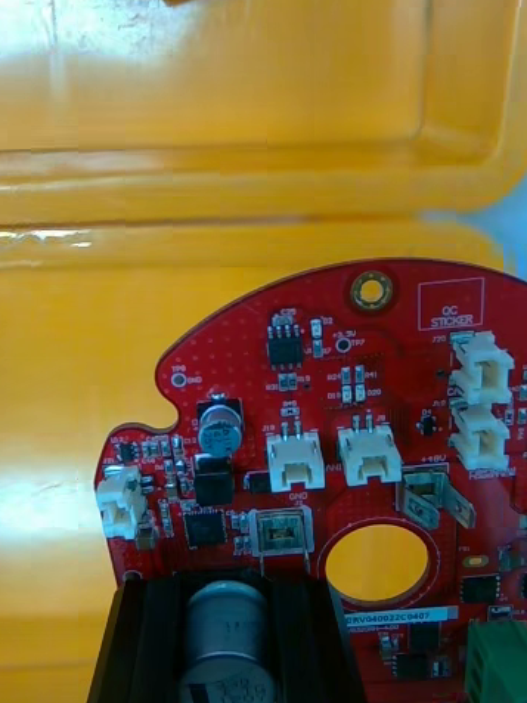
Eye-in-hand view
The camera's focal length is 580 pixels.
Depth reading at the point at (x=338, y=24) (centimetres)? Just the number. 23
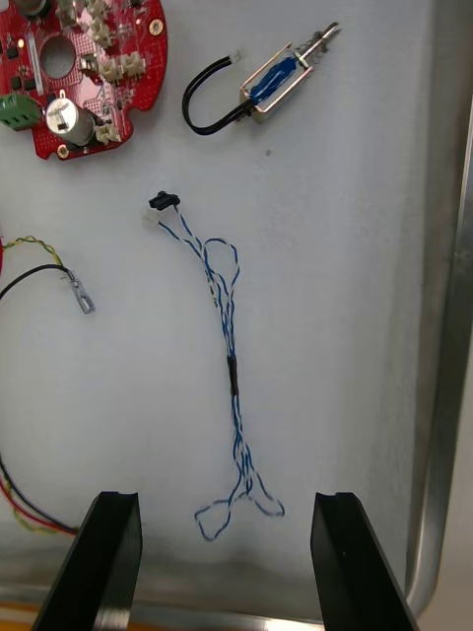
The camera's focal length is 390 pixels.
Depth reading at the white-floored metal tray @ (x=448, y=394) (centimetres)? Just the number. 18
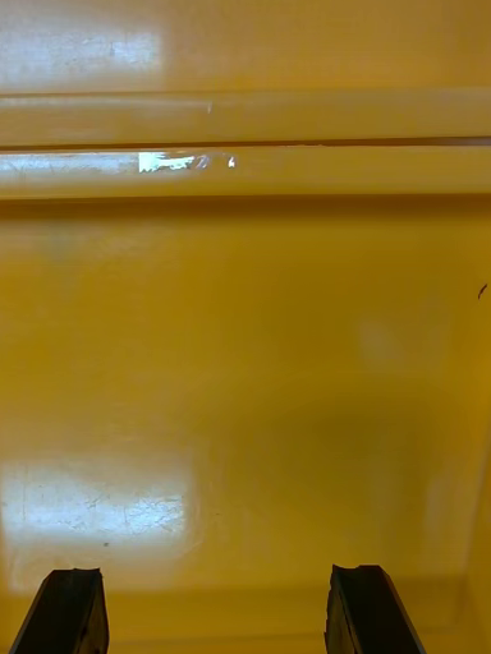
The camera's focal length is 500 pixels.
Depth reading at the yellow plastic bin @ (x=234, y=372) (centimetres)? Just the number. 26
